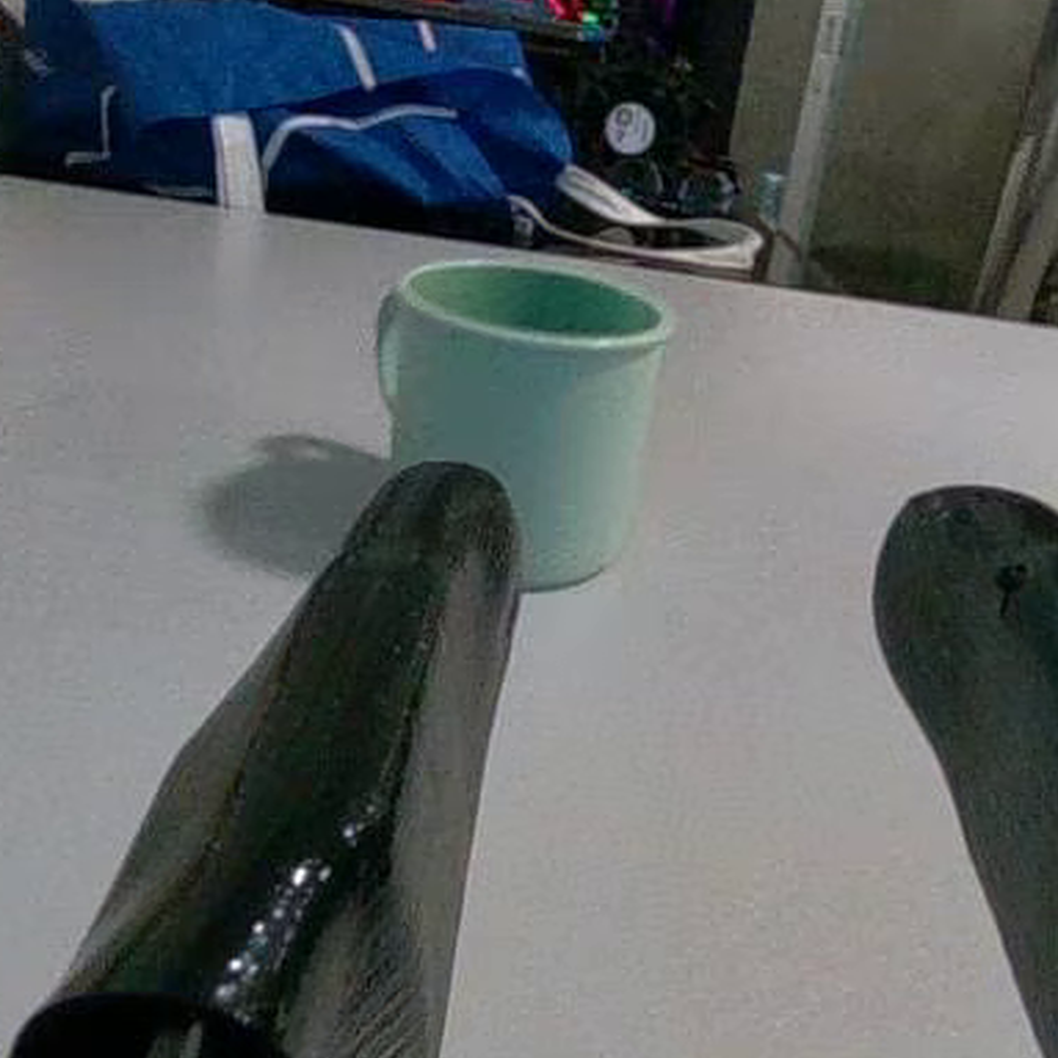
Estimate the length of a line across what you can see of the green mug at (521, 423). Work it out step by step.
True span ≈ 7.6 cm
Opposite edges: (385, 396), (642, 448)
Apparent span = √((642 − 385)² + (448 − 396)²) = 262 px
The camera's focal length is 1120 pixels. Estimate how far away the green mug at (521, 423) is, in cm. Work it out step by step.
Depth = focal length × true span / apparent span = 1120 × 7.6 / 262 = 32.5 cm
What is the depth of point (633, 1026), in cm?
18.6
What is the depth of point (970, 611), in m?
0.085
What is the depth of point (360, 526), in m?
0.087
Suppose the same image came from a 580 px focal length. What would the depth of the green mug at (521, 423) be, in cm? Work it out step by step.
Depth = focal length × true span / apparent span = 580 × 7.6 / 262 = 16.8 cm
